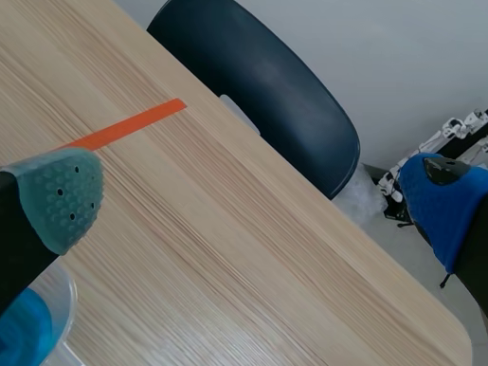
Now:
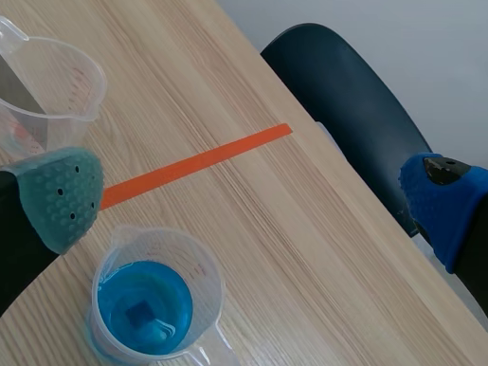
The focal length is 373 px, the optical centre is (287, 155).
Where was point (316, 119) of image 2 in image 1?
[215, 90]
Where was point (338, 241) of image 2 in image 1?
[248, 216]
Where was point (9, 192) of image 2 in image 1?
on the gripper
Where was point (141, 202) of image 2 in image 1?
out of view
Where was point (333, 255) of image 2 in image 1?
[242, 232]
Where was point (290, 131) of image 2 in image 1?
[184, 106]
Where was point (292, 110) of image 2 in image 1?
[185, 83]
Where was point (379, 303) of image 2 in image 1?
[299, 274]
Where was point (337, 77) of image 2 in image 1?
[234, 42]
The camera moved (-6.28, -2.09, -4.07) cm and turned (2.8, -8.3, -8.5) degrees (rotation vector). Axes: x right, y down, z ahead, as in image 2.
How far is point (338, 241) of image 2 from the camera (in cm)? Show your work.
In image 1: (248, 216)
Lens distortion: small
With the camera's turn undone = (248, 216) rotated by (-2.8, 8.3, 8.5) degrees = (292, 232)
Shift in x = 292 - 338 = -46 px
Pixels from centre = 292 - 287 = 5 px
Depth = (focal length * move right - pixels from centre * move ahead) / shift = (373 * (-6.28) - 5 * (-4.07)) / (-46) = (-2342.44 - (-20.35)) / (-46) = -2322.09 / (-46) = 50.5 cm
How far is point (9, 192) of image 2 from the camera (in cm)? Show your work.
In image 1: it moves with the camera, so can't triangulate
Depth by eye ≈ 7.8 cm
